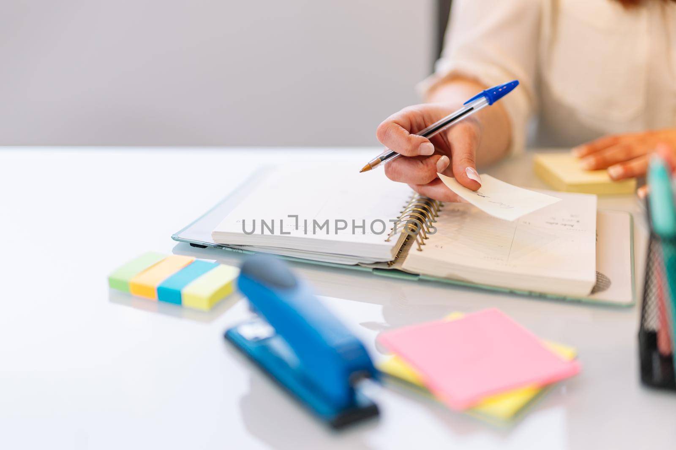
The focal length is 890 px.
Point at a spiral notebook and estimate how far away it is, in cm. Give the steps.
Position in the image: (423, 235)
Endpoints: (183, 229), (629, 259)
Size in the image = sqrt((629 - 183)^2 + (259 - 229)^2) = 447 px
True size: about 32.0 cm
Depth = focal length * true size / size in the image = 890 * 32.0 / 447 = 63.7 cm
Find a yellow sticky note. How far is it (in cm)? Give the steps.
Position in the image: (492, 402)
Endpoints: (378, 367), (544, 388)
Size in the image = sqrt((544 - 378)^2 + (388 - 367)^2) = 167 px
True size: about 9.1 cm
Depth = focal length * true size / size in the image = 890 * 9.1 / 167 = 48.5 cm
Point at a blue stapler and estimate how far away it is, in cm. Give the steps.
Position in the image: (302, 344)
Endpoints: (241, 267), (361, 418)
Size in the image = sqrt((361 - 241)^2 + (418 - 267)^2) = 193 px
True size: about 10.4 cm
Depth = focal length * true size / size in the image = 890 * 10.4 / 193 = 48.0 cm
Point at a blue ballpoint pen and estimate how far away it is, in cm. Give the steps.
Position in the image: (451, 119)
Endpoints: (360, 171), (517, 79)
Size in the image = sqrt((517 - 360)^2 + (171 - 79)^2) = 182 px
True size: about 14.0 cm
Depth = focal length * true size / size in the image = 890 * 14.0 / 182 = 68.5 cm
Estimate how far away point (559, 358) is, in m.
0.50
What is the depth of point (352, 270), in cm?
63.0
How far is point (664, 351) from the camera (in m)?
0.51
